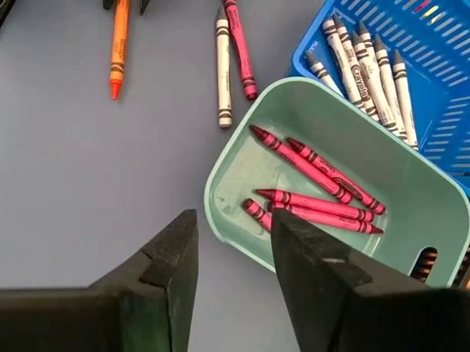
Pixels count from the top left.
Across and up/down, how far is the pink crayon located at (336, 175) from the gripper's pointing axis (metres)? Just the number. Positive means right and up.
0.084, -0.025
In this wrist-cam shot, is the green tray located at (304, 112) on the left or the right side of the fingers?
right
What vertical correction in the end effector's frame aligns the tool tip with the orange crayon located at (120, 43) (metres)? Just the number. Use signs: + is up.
0.064
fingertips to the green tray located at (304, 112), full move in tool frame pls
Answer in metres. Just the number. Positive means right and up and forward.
0.052, 0.022, 0.109
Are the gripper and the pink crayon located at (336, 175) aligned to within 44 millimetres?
nope
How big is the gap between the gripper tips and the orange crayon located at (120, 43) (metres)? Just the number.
0.164
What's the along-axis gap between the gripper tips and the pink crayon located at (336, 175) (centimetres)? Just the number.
12.1
